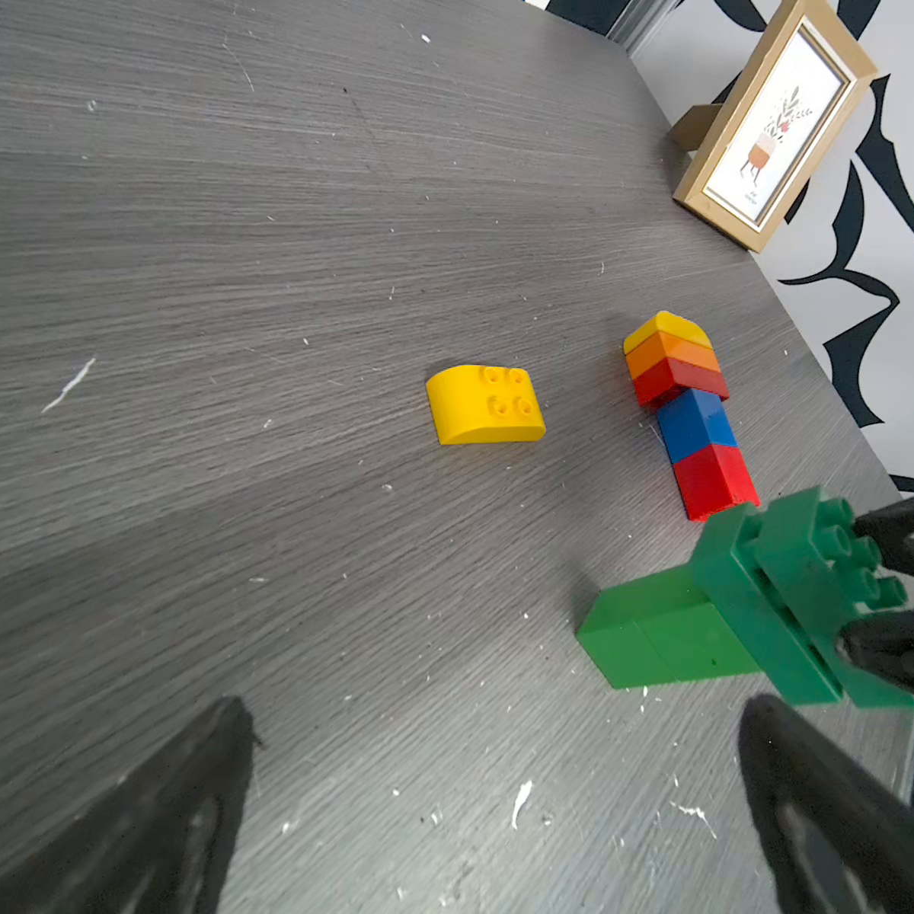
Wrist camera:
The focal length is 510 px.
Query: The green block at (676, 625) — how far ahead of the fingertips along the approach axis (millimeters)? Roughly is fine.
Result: 85
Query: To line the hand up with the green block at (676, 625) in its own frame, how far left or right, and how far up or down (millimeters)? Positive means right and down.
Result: (74, 62)
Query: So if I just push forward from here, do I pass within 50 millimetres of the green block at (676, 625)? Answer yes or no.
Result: no
